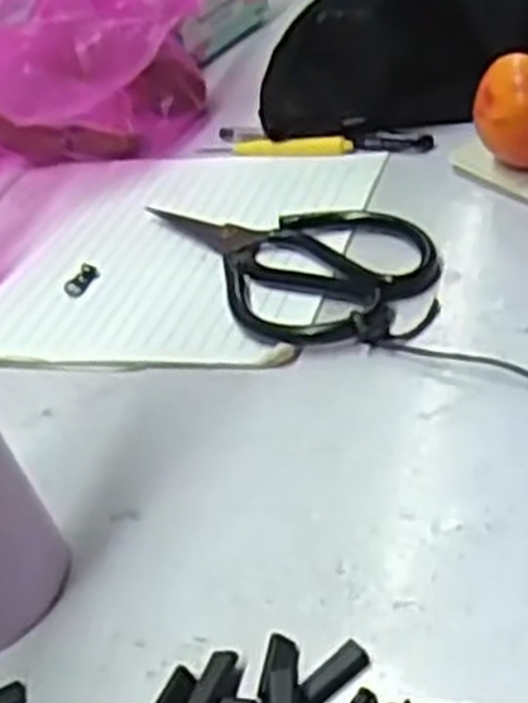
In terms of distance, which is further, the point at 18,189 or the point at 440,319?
the point at 18,189

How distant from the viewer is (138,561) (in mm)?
381

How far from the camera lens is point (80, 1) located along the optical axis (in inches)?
24.01

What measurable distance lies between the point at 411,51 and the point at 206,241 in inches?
6.77

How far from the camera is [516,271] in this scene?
45.0 centimetres

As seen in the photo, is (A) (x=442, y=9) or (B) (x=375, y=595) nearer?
(B) (x=375, y=595)

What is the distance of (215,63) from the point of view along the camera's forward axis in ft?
2.510

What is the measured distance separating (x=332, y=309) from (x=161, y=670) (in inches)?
7.53

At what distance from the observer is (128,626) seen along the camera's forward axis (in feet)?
1.174

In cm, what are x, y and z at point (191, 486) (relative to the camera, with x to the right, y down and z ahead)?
(-2.8, 5.3, 40.4)

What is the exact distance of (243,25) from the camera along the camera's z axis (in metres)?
0.760

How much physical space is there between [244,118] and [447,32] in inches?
5.58

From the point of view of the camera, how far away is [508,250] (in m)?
0.469

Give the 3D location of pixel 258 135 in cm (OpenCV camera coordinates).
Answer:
(-0.3, -13.4, 60.7)

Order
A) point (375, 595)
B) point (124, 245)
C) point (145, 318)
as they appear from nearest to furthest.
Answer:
point (375, 595)
point (145, 318)
point (124, 245)

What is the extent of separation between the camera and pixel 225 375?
0.451 meters

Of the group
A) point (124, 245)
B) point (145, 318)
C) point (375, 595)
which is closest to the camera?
point (375, 595)

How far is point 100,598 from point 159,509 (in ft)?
0.139

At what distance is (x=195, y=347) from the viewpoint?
1.540 ft

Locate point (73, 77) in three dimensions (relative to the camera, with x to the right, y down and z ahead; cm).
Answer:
(-10.7, -15.8, 57.8)

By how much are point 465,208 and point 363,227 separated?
5.5 cm

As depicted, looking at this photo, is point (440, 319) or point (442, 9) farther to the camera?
point (442, 9)

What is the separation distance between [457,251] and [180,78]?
0.260 m
